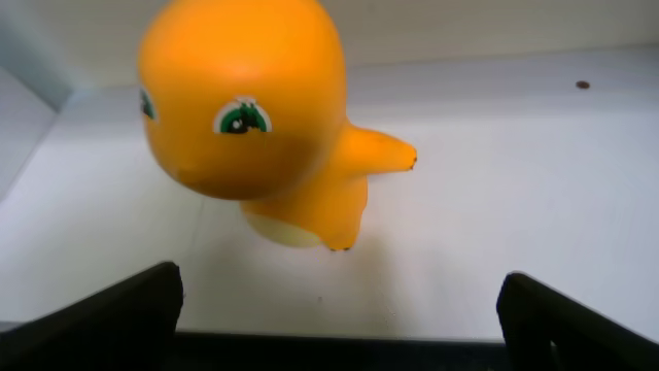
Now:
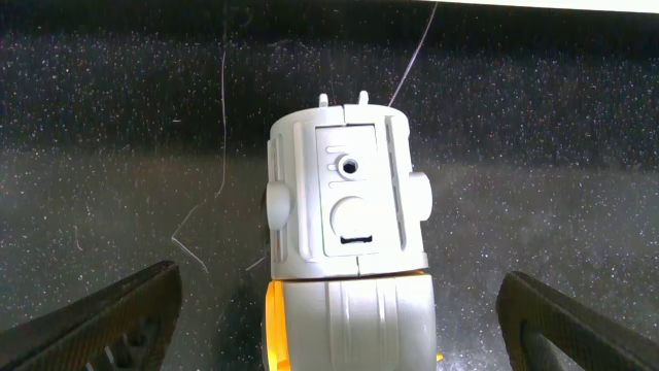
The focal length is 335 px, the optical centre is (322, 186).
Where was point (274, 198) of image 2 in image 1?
out of view
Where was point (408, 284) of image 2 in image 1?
out of view
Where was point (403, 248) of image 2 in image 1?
out of view
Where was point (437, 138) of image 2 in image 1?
out of view
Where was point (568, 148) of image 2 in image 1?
out of view
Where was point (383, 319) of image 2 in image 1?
out of view
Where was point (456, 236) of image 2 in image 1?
out of view
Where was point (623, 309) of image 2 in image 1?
out of view
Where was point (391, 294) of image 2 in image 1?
out of view
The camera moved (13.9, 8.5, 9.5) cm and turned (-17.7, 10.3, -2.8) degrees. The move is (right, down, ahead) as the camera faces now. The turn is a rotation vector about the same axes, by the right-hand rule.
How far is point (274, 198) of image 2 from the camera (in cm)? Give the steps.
Match in image 1: out of view, so can't triangulate
Depth by eye: about 9.7 cm
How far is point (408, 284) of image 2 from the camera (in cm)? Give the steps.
Match in image 1: out of view, so can't triangulate
Depth by eye: about 8.8 cm
